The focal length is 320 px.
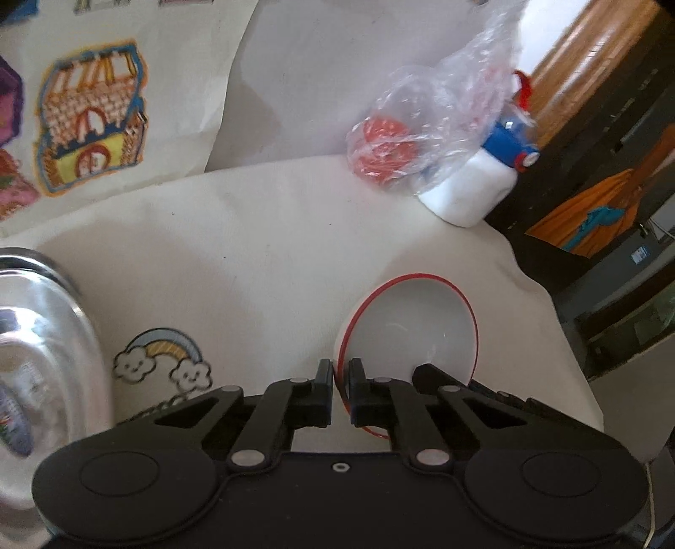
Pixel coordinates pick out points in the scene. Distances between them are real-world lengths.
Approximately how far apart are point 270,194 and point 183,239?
88 mm

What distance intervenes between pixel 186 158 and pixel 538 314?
41.0cm

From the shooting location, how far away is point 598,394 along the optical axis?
3.572 ft

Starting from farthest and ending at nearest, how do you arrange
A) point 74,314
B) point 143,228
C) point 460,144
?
point 460,144 → point 143,228 → point 74,314

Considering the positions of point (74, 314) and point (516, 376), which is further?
point (516, 376)

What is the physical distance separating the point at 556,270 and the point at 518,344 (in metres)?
0.897

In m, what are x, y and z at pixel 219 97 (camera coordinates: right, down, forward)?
(-0.087, -0.139, 0.183)

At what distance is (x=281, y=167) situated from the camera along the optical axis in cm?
27.8

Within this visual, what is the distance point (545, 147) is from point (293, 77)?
338mm

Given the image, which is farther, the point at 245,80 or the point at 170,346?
the point at 245,80

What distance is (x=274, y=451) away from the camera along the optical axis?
62 millimetres

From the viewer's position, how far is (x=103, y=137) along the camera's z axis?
0.473ft

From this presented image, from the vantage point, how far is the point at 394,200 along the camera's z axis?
1.063 feet

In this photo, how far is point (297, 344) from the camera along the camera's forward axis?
196 millimetres

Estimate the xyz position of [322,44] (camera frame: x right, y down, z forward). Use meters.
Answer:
(-0.014, -0.198, 0.196)

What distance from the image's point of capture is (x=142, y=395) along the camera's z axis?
0.138 metres

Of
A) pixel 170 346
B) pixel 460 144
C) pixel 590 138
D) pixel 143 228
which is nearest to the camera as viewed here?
pixel 170 346

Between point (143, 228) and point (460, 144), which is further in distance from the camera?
point (460, 144)

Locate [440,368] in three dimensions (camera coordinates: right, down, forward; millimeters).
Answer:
(58, 44, 172)

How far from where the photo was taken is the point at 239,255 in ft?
0.692

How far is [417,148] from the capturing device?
0.270m

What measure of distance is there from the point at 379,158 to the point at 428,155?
0.047 m

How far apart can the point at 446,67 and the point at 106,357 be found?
1.132ft
